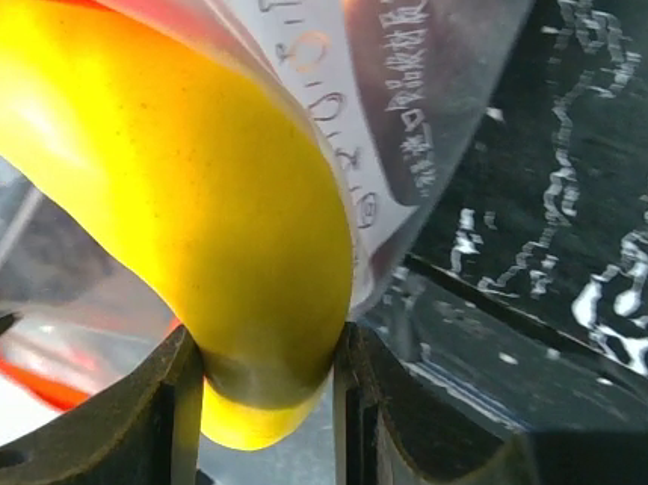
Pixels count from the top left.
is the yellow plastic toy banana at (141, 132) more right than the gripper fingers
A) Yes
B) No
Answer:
B) No
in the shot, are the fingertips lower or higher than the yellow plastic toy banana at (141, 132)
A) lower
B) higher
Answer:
A) lower
